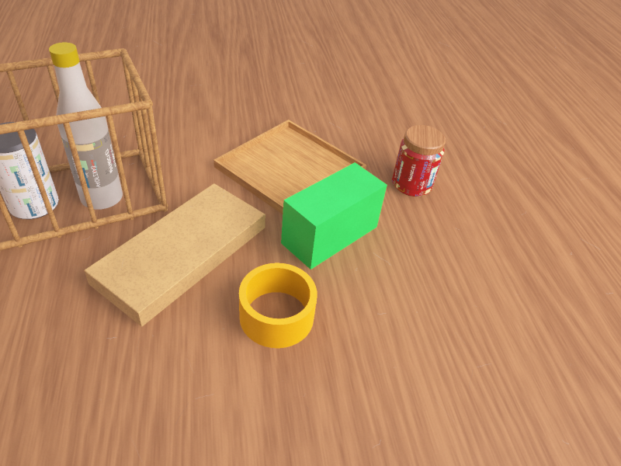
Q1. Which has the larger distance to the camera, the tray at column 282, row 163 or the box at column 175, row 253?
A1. The tray

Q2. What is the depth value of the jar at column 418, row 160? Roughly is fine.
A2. 31 inches

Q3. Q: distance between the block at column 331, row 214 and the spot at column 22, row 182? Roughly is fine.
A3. 16 inches

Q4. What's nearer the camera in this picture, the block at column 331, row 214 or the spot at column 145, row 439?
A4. The spot at column 145, row 439

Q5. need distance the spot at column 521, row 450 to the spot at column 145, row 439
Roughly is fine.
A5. 16 inches

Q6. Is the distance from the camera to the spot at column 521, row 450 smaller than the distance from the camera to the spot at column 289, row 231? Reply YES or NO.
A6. YES

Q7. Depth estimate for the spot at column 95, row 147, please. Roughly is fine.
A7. 27 inches

